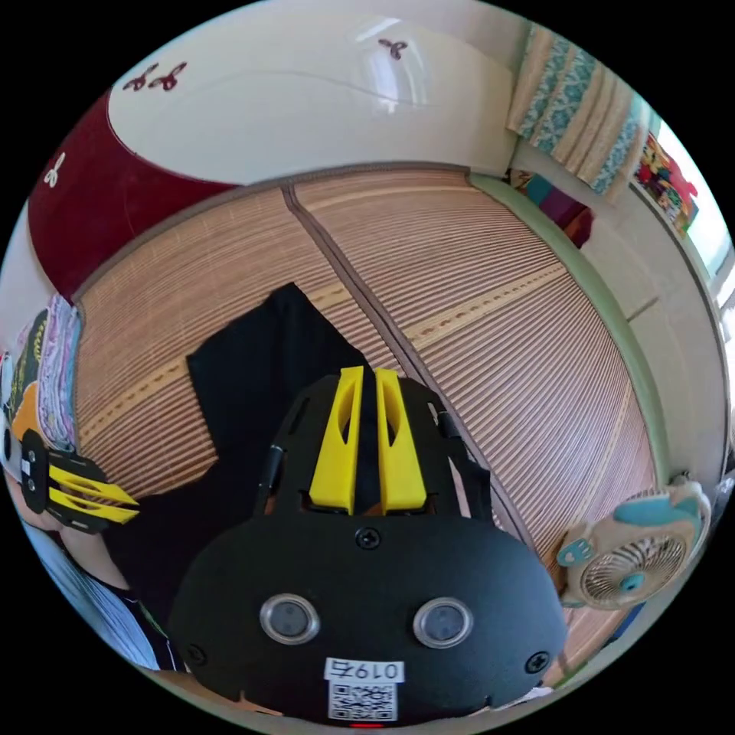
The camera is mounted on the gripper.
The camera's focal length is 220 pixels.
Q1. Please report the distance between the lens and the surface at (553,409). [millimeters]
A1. Approx. 343 mm.

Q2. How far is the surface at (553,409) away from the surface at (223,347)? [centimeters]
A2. Approx. 65.5 cm.

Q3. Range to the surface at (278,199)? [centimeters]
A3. Approx. 50.5 cm.

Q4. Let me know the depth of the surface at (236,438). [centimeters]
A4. Approx. 28.0 cm.

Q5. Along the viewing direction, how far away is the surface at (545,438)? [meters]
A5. Approx. 0.321 m.

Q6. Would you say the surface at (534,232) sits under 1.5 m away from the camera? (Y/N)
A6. Y.

